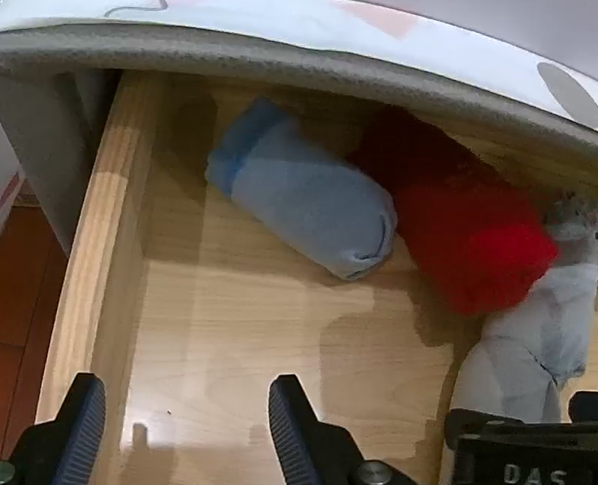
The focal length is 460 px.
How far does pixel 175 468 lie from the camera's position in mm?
174

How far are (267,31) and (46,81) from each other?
7.1cm

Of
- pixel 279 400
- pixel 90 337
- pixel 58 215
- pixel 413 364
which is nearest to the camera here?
pixel 279 400

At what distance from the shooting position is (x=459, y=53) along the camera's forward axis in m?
0.129

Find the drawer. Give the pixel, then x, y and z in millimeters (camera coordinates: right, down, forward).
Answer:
(111, 209), at (-63, -11, 147)

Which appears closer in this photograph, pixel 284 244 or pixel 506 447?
pixel 506 447

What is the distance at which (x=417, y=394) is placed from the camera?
0.217 meters

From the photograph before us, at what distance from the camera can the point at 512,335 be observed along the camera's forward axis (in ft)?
0.655

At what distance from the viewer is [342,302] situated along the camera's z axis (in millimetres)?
229

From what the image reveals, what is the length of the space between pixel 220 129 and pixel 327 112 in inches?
2.60

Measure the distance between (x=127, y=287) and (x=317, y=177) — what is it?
0.094 metres

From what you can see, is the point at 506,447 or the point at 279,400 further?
the point at 506,447

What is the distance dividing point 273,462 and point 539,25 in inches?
7.96

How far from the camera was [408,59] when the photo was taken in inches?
4.72

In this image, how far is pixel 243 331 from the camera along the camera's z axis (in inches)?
8.26

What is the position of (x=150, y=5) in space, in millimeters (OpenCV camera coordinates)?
(-37, -66, 110)

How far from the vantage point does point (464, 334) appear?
237mm

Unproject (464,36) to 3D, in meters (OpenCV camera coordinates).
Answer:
(0.058, -0.066, 0.134)
